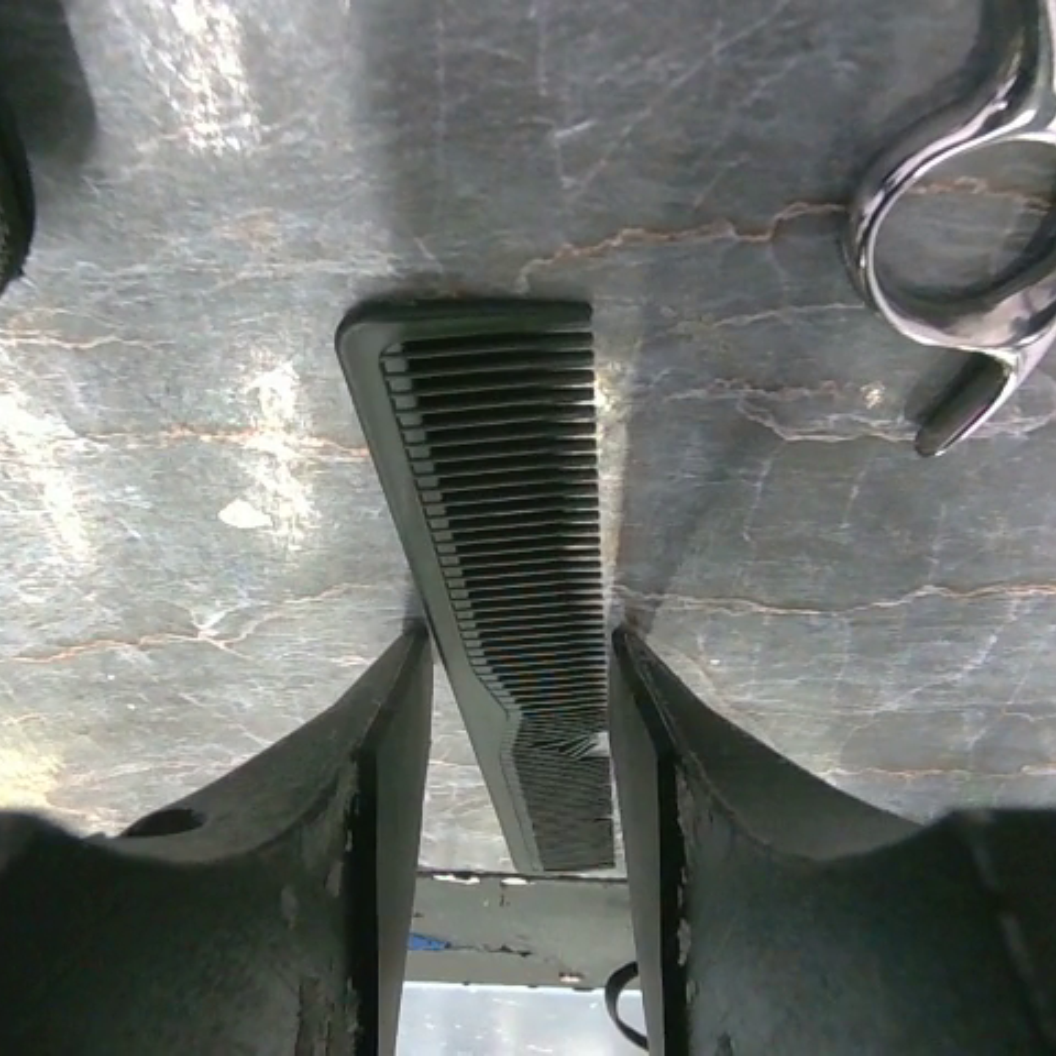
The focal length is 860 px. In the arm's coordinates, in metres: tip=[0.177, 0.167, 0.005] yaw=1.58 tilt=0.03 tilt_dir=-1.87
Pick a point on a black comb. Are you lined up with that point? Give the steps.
Black comb: at (471, 390)
Spot straight below the gripper: (521, 649)
Offset right in the picture ≈ -0.005 m
Offset up in the picture ≈ 0.060 m
Picture right, in the arm's axes = (cos(yaw), sin(yaw)) = (cos(1.58), sin(1.58)) = (-0.009, 1.000)
Picture up, in the arm's axes = (-sin(yaw), cos(yaw)) = (-1.000, -0.009)
Move = offset right × picture right + offset up × picture up = -0.005 × (-0.009, 1.000) + 0.060 × (-1.000, -0.009) = (-0.060, -0.006) m
Goal = tip + move = (0.177, 0.167) + (-0.060, -0.006) = (0.117, 0.161) m
Length of the move = √((-0.060)² + (-0.006)²) = 0.060 m
Lined up (within 0.02 m)? 0.060 ≥ 0.02, so no
